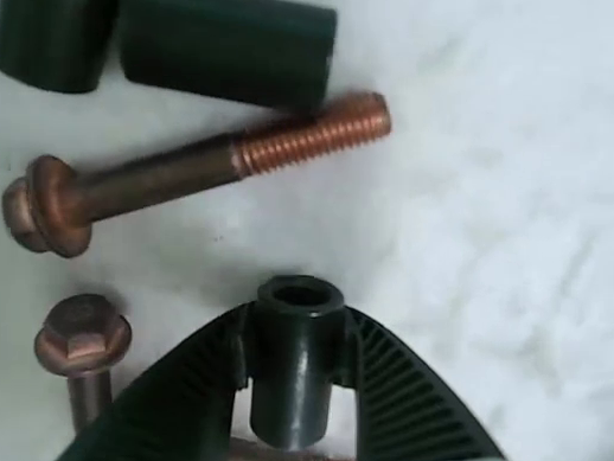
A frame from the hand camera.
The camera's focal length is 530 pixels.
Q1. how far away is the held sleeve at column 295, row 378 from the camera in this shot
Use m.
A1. Close to 0.119 meters.

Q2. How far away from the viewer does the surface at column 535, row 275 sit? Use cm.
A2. Around 12.4 centimeters.

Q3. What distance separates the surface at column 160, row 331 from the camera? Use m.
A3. Roughly 0.140 meters from the viewpoint.

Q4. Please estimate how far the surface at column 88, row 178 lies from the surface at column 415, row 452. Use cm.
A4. 8.6 centimeters

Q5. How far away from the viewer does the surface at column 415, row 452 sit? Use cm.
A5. 8.6 centimeters from the camera.

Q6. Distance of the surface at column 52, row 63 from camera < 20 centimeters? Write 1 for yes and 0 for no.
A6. 1

